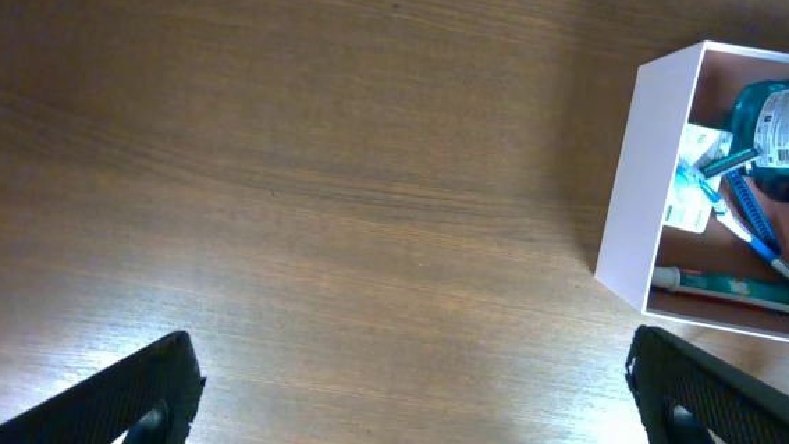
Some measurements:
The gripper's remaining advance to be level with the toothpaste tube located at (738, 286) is 25 cm.
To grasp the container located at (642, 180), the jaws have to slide right.
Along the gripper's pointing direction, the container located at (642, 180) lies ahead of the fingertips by 25 cm.
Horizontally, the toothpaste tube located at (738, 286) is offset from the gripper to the right.
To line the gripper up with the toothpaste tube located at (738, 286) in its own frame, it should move 28 cm to the right and 17 cm down.
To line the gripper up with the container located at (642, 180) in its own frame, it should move 17 cm to the right and 7 cm down.
